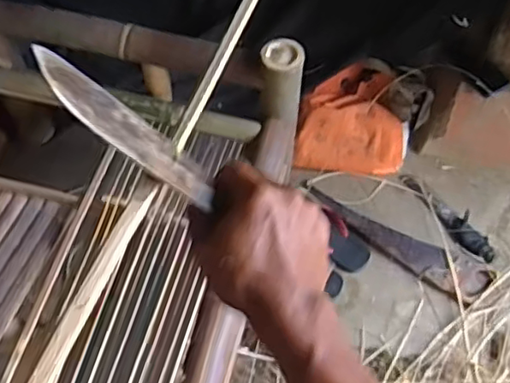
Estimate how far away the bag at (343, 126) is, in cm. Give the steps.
Edges: (296, 133), (407, 133)
Physical span ≈ 27.0 cm
Span in the image = 407 - 296 = 111 px
Focal length ≈ 630 px
Depth = focal length * physical span / span in the image = 630 * 27.0 / 111 = 153.2 cm
